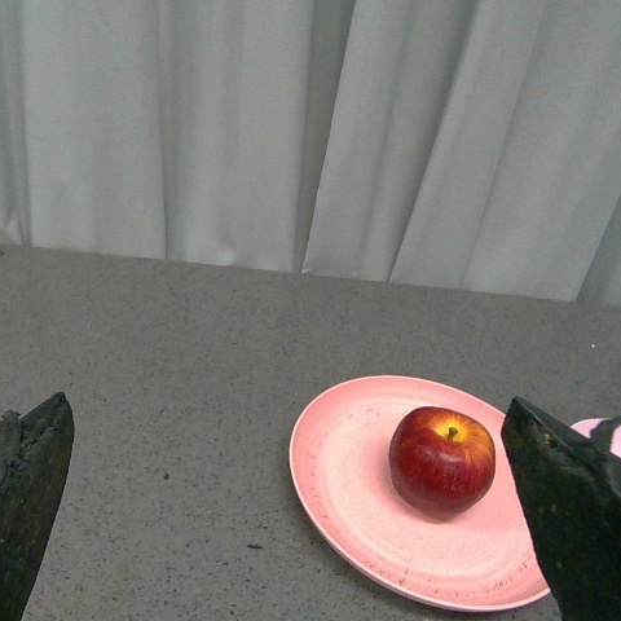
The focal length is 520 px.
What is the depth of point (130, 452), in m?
0.456
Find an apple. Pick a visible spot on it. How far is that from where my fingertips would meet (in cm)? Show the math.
Where the fingertips would meet: pixel (288, 412), depth: about 10.2 cm
Apple: pixel (441, 452), depth: about 37.8 cm
Ahead = object depth - fingertip depth = 37.8 - 10.2 = 27.6 cm
Right of the fingertips: about 14.1 cm
Down from the fingertips: about 8.0 cm
Straight-line distance = sqrt(ahead^2 + right^2 + down^2) = sqrt(27.6^2 + 14.1^2 + 8.0^2) = 32.0 cm
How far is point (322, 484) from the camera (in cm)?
43.0
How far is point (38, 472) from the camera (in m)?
0.083
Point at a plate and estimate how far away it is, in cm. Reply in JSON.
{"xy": [471, 562], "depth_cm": 38.2}
